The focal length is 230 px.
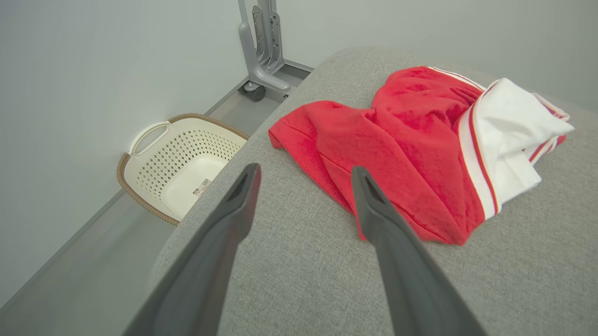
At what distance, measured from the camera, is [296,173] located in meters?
0.219

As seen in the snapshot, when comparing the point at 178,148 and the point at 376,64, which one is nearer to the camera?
the point at 376,64

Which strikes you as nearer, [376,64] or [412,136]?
[412,136]

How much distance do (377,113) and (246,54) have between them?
558 millimetres

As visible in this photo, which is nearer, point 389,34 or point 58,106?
point 58,106

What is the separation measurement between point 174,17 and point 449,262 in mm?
564

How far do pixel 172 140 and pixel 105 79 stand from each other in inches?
7.09

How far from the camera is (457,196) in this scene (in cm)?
16.7

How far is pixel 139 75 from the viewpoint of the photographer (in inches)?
16.49

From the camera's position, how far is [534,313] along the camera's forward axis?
147 millimetres

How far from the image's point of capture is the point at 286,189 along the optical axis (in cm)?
21.0

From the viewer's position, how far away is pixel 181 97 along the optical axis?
522mm

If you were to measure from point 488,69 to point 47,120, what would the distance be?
83.7cm

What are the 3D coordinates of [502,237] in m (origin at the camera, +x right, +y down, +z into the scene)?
(0.167, 0.063, 0.176)

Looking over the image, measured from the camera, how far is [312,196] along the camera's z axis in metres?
0.204

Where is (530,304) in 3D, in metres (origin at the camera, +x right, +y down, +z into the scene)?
(0.169, 0.105, 0.151)

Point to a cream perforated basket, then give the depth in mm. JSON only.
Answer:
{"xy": [182, 159], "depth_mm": 557}

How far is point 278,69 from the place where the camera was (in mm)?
767

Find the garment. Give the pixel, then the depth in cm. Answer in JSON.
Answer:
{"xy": [397, 139], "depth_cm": 17.7}
